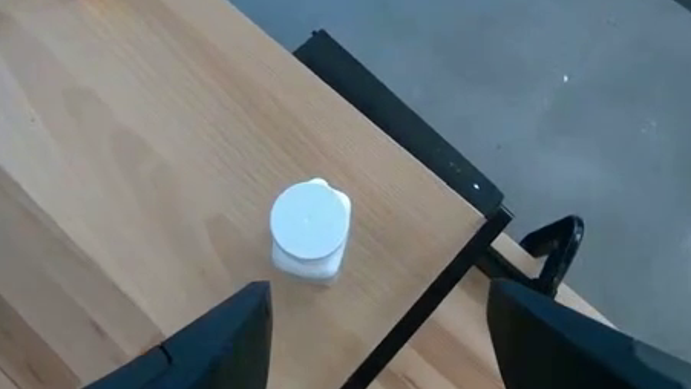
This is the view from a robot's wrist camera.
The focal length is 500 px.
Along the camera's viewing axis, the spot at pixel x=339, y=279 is 0.316 metres out.
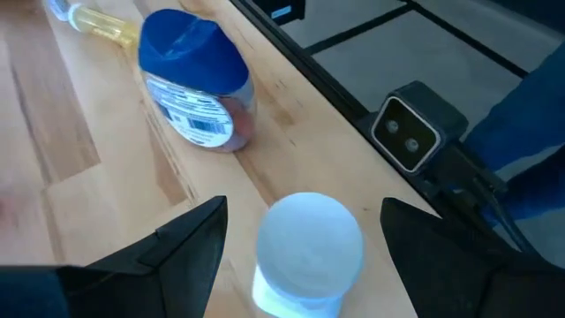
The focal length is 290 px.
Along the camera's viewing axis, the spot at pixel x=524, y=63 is 1.529 metres out.
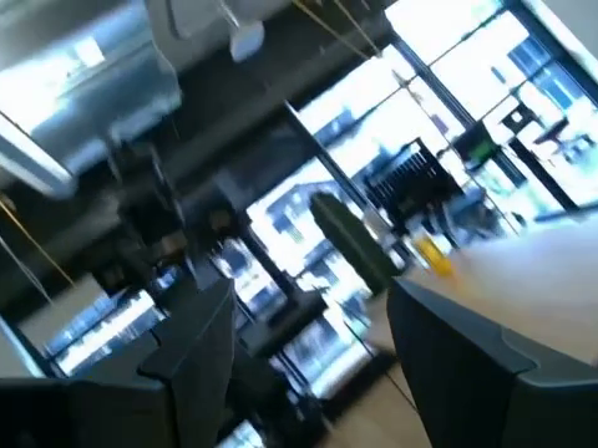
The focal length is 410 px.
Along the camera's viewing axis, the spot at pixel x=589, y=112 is 3.476 metres out.
